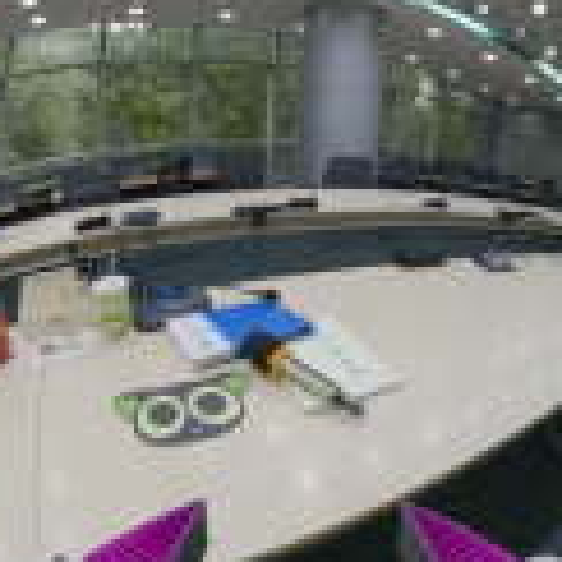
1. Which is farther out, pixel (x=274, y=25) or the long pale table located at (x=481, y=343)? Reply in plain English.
Depth comparison of pixel (x=274, y=25) and the long pale table located at (x=481, y=343): the farther is pixel (x=274, y=25).
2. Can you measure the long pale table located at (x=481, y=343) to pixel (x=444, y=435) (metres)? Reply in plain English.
Pixel (x=444, y=435) lies at a distance from the long pale table located at (x=481, y=343) of about 0.42 m.
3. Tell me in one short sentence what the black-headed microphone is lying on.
It is lying on the papers and the blue-and-white item on the table.
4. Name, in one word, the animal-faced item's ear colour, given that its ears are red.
Green
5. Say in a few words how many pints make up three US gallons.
24 US pints
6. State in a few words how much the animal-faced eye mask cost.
Can't tell from the photo.
